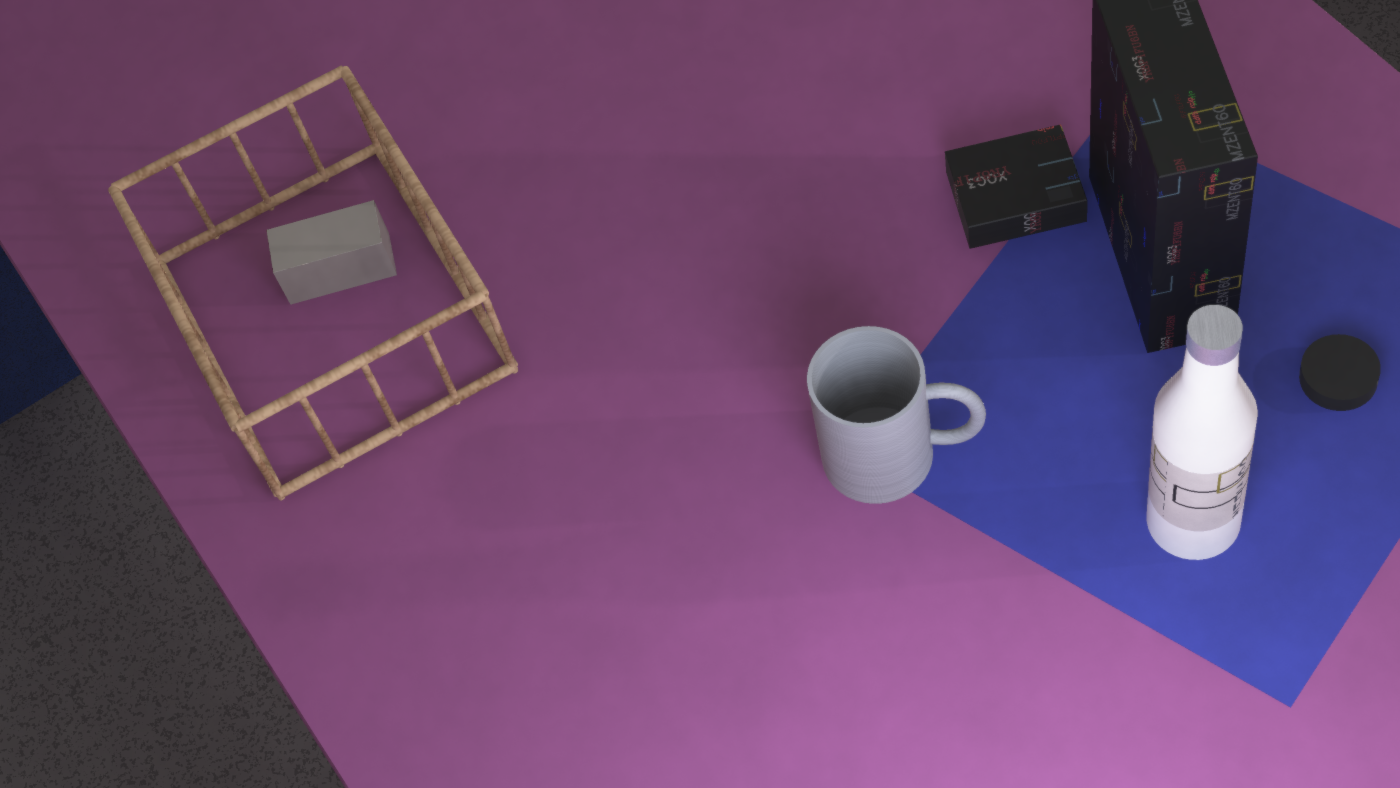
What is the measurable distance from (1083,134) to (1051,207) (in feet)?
0.30

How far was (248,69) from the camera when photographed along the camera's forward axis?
173.4cm

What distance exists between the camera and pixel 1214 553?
1.40 meters

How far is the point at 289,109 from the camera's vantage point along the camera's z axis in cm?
158.9

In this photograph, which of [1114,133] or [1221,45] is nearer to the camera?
[1114,133]

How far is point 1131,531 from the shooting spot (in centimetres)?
142.1

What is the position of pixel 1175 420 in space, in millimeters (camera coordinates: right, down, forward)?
(279, 16, 1284)

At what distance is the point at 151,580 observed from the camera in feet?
7.84

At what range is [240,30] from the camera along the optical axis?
5.765 feet

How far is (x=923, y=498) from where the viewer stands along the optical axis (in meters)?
1.46

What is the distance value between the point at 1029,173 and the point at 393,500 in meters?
0.50

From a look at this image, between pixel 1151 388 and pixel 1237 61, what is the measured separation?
0.29 metres

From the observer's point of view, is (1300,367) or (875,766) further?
(1300,367)

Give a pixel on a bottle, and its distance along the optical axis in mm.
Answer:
(1202,442), 1282 mm

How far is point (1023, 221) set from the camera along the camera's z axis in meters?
1.53

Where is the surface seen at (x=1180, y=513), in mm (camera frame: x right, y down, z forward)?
(298, 74, 1357)

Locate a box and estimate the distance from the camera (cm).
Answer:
(1016, 186), 153.9 cm

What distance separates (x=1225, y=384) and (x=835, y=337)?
10.50 inches
